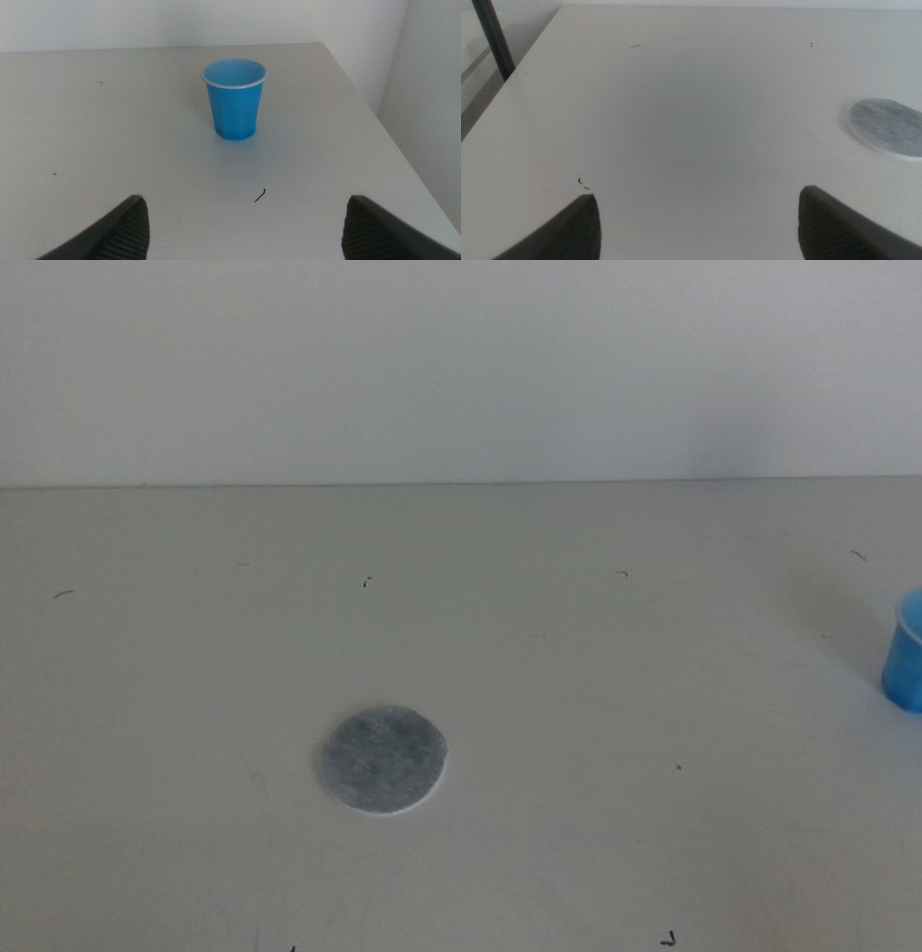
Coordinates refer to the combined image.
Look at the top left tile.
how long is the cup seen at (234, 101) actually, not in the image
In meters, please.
Approx. 0.095 m.
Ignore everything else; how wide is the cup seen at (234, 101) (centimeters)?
Approx. 5.8 cm.
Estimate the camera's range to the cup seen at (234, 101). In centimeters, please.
Approx. 33.9 cm.
